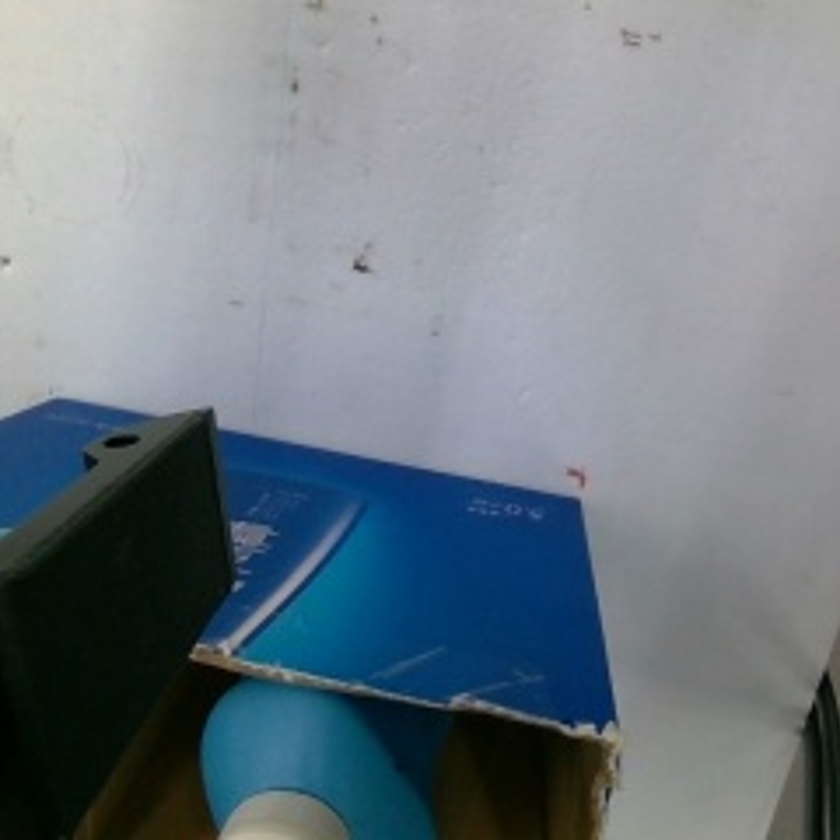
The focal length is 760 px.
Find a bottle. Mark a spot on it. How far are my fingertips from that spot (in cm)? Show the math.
Where the fingertips would meet: pixel (586, 470), depth ≈ 11.4 cm
Bottle: pixel (316, 757), depth ≈ 19.4 cm
Forward = object depth - fingertip depth = 19.4 - 11.4 = 8.0 cm
Right of the fingertips ≈ -6.2 cm
Down from the fingertips ≈ 7.9 cm
Distance = √(forward² + right² + down²) = √(8.0² + (-6.2)² + 7.9²) = 12.8 cm
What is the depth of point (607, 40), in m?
0.304
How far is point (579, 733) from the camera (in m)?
0.201
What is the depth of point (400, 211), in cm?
32.2
